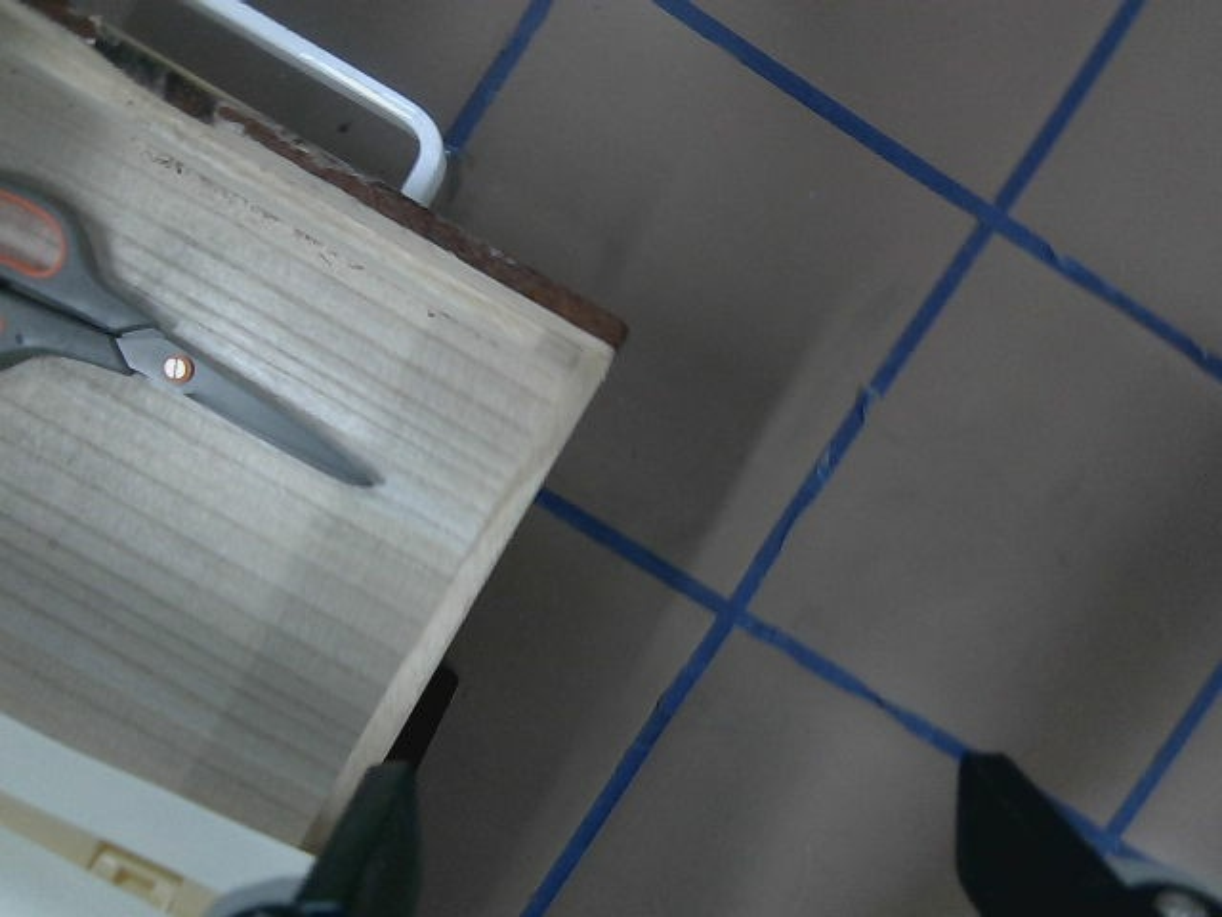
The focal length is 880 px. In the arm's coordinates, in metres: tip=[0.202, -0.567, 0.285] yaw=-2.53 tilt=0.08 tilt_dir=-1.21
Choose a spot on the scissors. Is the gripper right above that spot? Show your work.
Scissors: pixel (58, 306)
Spot straight below the gripper: (630, 561)
Gap right in the image ≈ -0.210 m
Gap up in the image ≈ 0.115 m
Image right, in the arm's axes = (cos(yaw), sin(yaw)) = (cos(-2.53), sin(-2.53)) = (-0.819, -0.574)
Image up, in the arm's axes = (-sin(yaw), cos(yaw)) = (0.574, -0.819)
Move = gap right × image right + gap up × image up = -0.210 × (-0.819, -0.574) + 0.115 × (0.574, -0.819) = (0.238, 0.026) m
Target = tip + move = (0.202, -0.567) + (0.238, 0.026) = (0.440, -0.541) m
Length of the move = √(0.238² + 0.026²) = 0.239 m
Lined up (within 0.02 m)? 0.239 ≥ 0.02, so no
